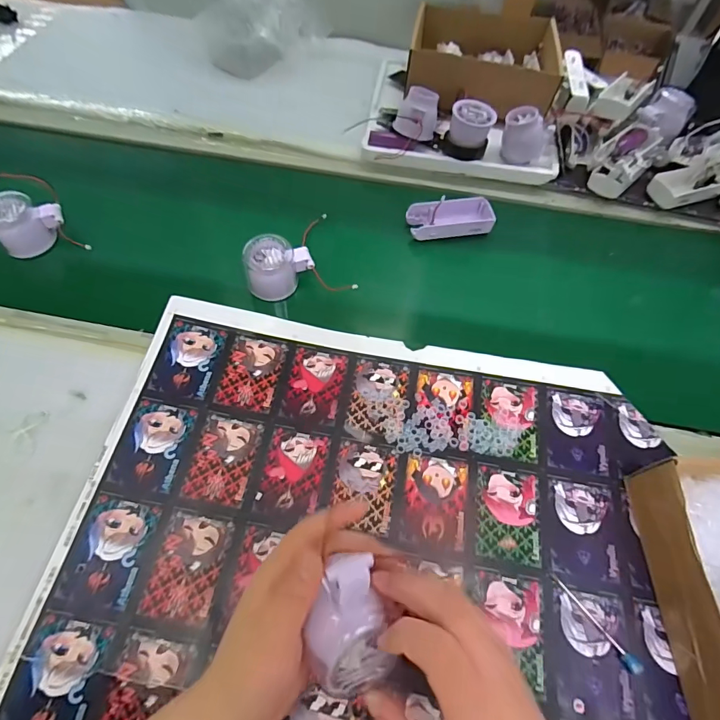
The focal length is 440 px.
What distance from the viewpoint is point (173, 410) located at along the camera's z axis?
0.43 m

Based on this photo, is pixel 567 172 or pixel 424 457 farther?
pixel 567 172

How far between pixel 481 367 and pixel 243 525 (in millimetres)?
280

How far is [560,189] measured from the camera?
60.5cm

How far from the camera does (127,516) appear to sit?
37.9 cm

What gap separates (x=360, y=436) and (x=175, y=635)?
0.22 m

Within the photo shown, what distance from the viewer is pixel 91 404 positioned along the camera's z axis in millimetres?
427

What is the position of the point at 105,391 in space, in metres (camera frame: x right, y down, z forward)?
(-0.252, 0.031, 0.430)

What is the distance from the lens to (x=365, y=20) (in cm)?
65.3

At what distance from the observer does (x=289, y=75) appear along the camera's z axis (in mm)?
734

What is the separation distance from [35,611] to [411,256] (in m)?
0.52

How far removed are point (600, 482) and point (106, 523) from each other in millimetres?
447

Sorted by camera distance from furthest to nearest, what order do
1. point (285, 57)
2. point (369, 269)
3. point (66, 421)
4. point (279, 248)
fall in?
point (285, 57)
point (369, 269)
point (279, 248)
point (66, 421)

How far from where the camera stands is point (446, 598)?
24.9 cm

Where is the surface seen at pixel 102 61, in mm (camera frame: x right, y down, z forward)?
(-479, -555, 798)

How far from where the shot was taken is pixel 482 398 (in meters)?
0.45

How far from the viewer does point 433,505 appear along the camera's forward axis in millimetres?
400

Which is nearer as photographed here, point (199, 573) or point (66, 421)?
point (199, 573)

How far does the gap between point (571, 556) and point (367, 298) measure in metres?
0.36

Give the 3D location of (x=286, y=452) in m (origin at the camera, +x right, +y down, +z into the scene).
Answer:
(-0.071, 0.088, 0.418)

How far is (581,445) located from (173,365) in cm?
41.8

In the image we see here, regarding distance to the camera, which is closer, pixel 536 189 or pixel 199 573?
pixel 199 573

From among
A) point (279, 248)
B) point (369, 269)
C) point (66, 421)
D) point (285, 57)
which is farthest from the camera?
point (285, 57)
